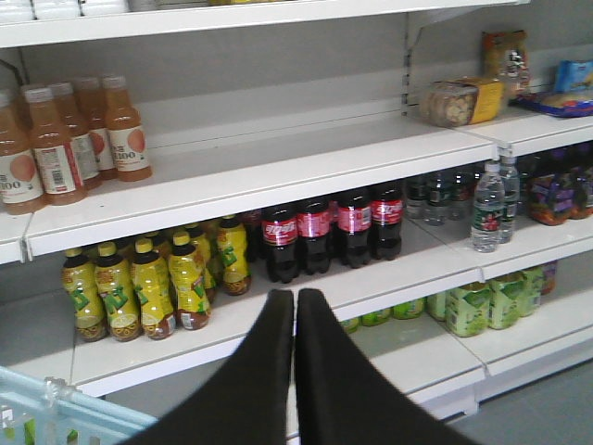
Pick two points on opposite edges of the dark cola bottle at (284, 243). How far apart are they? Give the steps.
Physical size ≈ 6.8 cm
Opposite edges: (265, 245), (296, 242)
Size in the image = √((296 - 265)² + (245 - 242)²) = 31 px
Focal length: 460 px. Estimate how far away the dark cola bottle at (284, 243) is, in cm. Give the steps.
Distance = focal length × physical size / size in the image = 460 × 6.8 / 31 = 100.9 cm
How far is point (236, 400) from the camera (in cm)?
6.9
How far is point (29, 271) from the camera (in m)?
1.066
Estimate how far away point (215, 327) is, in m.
0.927
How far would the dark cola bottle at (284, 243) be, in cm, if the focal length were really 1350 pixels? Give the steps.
Distance = focal length × physical size / size in the image = 1350 × 6.8 / 31 = 296.1 cm
